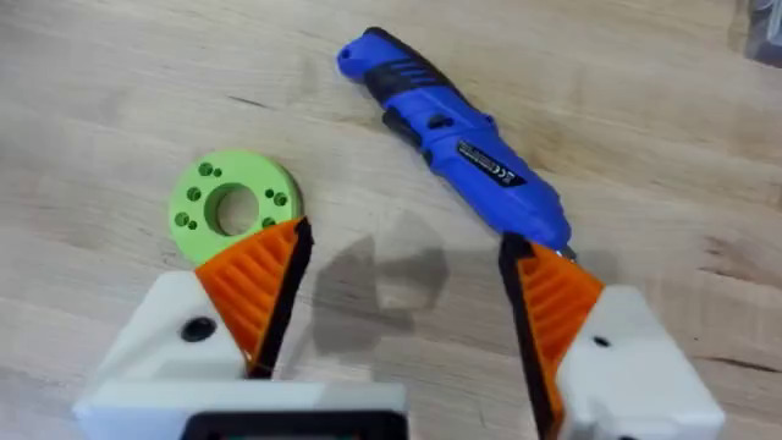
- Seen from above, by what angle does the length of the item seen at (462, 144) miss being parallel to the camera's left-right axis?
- ~45 deg.
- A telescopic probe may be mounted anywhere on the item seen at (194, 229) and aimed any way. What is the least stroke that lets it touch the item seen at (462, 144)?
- ~8 cm.
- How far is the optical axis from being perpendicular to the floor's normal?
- ~82 deg.
